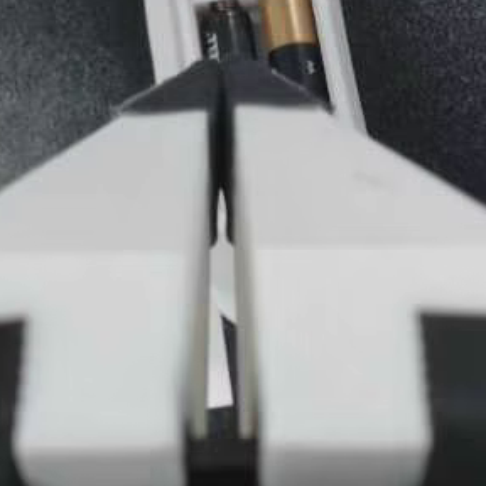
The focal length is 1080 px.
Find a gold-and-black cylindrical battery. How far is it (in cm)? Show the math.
Position in the image: (289, 24)
Edge pixels: (267, 52), (317, 43)
Span in pixels = sqrt((317 - 267)^2 + (52 - 43)^2) = 51 px
Physical span: about 1.3 cm
Distance = focal length * physical span / span in pixels = 1080 * 1.3 / 51 = 27.5 cm
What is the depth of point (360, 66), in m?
0.294
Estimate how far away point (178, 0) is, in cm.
28.1
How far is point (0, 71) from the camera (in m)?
0.308
